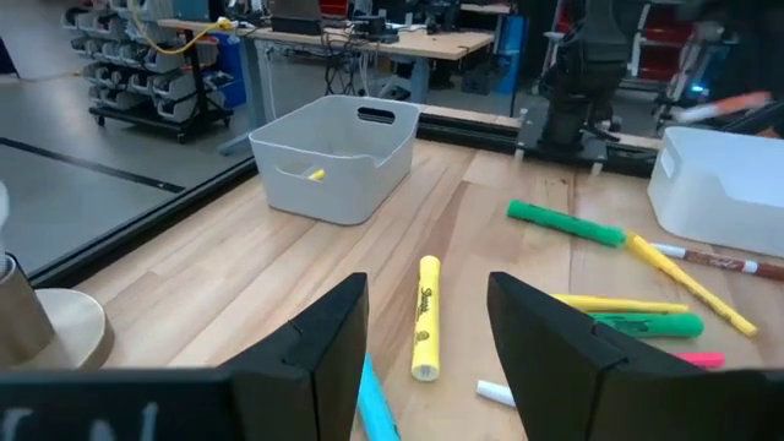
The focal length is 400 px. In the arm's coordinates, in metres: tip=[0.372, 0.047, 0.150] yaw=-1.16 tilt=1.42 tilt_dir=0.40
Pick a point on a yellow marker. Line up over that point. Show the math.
Yellow marker: pixel (425, 320)
Spot straight below the gripper: below the image
Gap right in the image: about 0.018 m
Gap up in the image: about 0.135 m
Image right, in the arm's axes = (cos(yaw), sin(yaw)) = (cos(-1.16), sin(-1.16)) = (0.399, -0.917)
Image up, in the arm's axes = (-sin(yaw), cos(yaw)) = (0.917, 0.399)
Move = gap right * image right + gap up * image up = 0.018 * (0.399, -0.917) + 0.135 * (0.917, 0.399) = (0.131, 0.037) m
Goal = tip + move = (0.372, 0.047) + (0.131, 0.037) = (0.503, 0.084) m
Length of the move = sqrt(0.131^2 + 0.037^2) = 0.136 m
Lined up already (within 0.02 m)? 0.136 >= 0.02, so no
